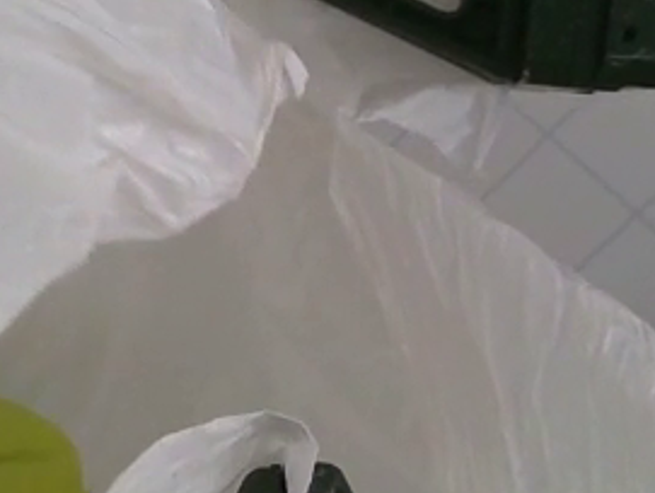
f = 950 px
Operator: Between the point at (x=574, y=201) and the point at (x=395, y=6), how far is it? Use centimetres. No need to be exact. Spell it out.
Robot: thirty-eight centimetres
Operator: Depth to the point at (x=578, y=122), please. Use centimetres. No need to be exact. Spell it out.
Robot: fifty-six centimetres
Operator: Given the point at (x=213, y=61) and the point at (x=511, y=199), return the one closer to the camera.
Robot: the point at (x=213, y=61)
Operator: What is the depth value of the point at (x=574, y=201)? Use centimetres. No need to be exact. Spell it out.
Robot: fifty-eight centimetres
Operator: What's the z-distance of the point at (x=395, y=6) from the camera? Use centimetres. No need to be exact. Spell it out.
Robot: twenty-three centimetres
